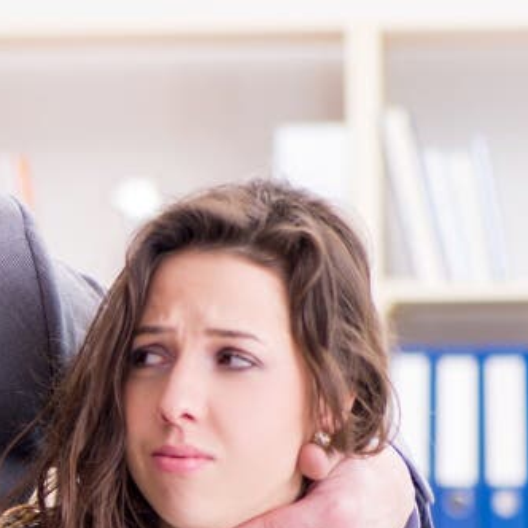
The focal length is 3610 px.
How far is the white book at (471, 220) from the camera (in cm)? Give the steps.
Edges: (469, 145), (476, 282)
Actual span ~ 23.7 cm
Span in pixels = sqrt((476 - 469)**2 + (282 - 145)**2) = 137 px
Distance from the camera = focal length * actual span / span in pixels = 3610 * 23.7 / 137 = 624.5 cm
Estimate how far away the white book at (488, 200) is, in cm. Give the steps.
Edges: (477, 137), (501, 280)
Actual span ~ 25.1 cm
Span in pixels = sqrt((501 - 477)**2 + (280 - 137)**2) = 145 px
Distance from the camera = focal length * actual span / span in pixels = 3610 * 25.1 / 145 = 624.9 cm
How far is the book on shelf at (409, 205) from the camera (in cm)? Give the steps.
Edges: (390, 105), (430, 282)
Actual span ~ 31.3 cm
Span in pixels = sqrt((430 - 390)**2 + (282 - 105)**2) = 181 px
Distance from the camera = focal length * actual span / span in pixels = 3610 * 31.3 / 181 = 624.3 cm
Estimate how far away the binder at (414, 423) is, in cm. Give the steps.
Edges: (422, 352), (422, 478)
Actual span ~ 21.2 cm
Span in pixels = 478 - 352 = 126 px
Distance from the camera = focal length * actual span / span in pixels = 3610 * 21.2 / 126 = 607.4 cm
